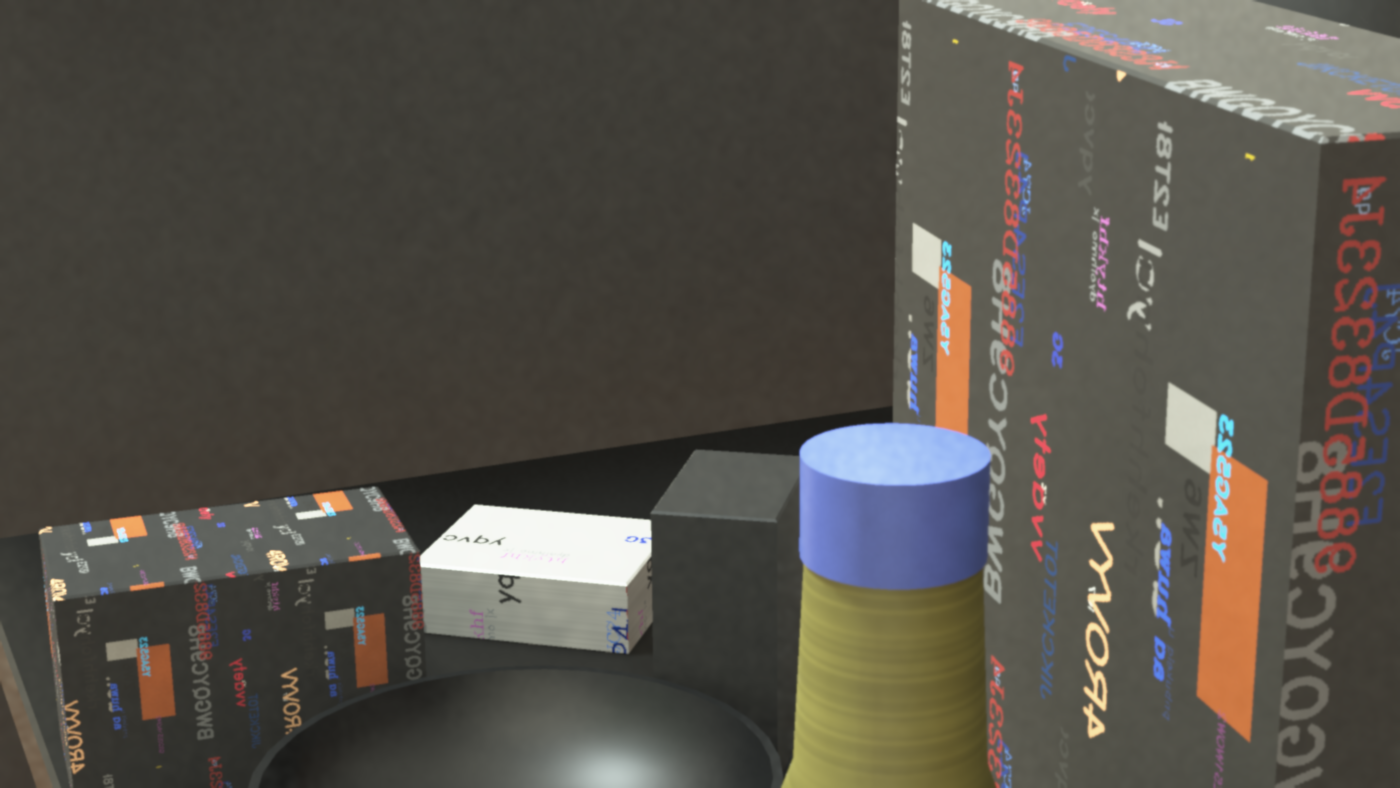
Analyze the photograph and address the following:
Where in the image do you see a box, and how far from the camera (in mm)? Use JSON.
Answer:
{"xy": [731, 585], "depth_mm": 728}

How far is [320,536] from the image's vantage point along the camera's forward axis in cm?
75.6

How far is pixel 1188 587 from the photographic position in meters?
0.384

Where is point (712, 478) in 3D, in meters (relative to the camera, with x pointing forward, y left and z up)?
(0.756, -0.004, -0.028)

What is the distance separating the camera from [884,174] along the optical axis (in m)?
1.219

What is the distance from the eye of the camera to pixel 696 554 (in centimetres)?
72.8

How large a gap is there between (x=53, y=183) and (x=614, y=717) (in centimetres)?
45.6

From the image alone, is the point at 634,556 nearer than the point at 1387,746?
No

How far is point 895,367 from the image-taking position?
52.0 centimetres

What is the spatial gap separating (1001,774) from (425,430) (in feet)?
2.320

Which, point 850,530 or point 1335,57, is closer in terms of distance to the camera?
point 850,530

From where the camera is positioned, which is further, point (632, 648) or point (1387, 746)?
point (632, 648)

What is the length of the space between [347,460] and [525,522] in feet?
0.852

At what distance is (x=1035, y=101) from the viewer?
42.9 cm

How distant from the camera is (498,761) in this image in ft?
2.411

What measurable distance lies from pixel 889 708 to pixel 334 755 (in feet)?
1.281

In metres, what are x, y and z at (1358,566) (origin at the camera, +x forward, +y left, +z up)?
(0.353, -0.102, -0.027)

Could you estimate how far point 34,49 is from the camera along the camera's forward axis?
1025 mm
